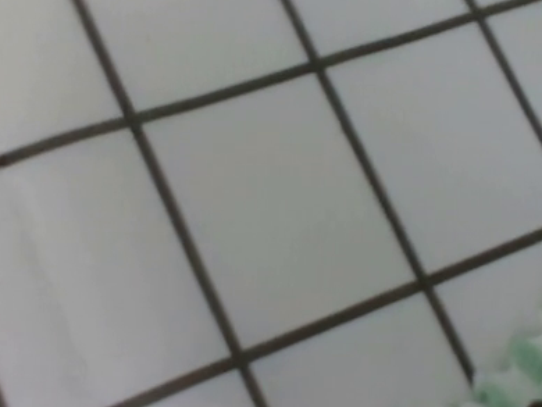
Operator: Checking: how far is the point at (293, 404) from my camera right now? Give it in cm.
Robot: 15.2 centimetres.
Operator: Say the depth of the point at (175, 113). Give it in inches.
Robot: 6.4 inches.
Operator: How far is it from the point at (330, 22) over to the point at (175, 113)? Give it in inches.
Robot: 1.5 inches.
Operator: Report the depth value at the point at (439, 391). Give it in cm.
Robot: 16.1 centimetres.
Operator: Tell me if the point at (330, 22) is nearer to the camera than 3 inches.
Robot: No.
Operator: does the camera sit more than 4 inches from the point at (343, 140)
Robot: Yes.
